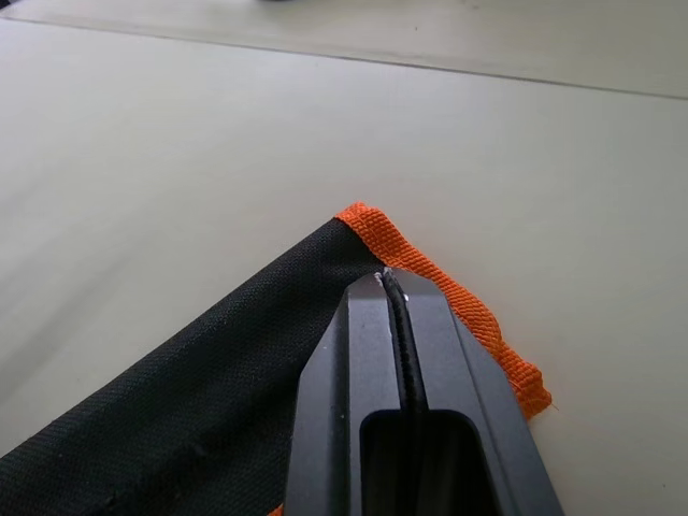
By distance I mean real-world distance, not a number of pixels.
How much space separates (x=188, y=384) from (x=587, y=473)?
8.7cm

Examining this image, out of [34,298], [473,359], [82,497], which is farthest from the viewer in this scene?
[34,298]

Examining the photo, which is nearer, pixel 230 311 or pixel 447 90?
pixel 230 311

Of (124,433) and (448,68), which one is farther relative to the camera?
(448,68)

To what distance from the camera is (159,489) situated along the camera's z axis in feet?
0.294

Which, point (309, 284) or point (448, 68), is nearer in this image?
point (309, 284)

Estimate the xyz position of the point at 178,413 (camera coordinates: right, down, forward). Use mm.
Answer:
(-39, 37, 98)

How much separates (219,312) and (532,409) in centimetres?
7.6

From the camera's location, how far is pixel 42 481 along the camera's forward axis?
0.307ft

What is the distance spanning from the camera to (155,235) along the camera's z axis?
0.150 meters

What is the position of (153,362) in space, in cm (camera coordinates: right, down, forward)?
(-4.7, 2.6, 10.4)

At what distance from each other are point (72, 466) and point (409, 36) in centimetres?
19.9

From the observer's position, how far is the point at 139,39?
28.4 centimetres

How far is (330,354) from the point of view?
0.066m

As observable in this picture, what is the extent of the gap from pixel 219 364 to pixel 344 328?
0.047 meters

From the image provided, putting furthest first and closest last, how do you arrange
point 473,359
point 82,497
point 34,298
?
point 34,298 → point 82,497 → point 473,359

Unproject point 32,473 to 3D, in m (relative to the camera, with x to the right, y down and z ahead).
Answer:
(-0.070, 0.049, 0.094)

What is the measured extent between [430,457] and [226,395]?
0.055 metres

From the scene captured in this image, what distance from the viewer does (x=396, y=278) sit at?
0.285ft

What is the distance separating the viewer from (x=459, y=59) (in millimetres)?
173

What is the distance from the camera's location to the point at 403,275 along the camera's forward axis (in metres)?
0.088

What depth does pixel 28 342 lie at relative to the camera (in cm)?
13.5

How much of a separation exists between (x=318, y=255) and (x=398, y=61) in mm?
110
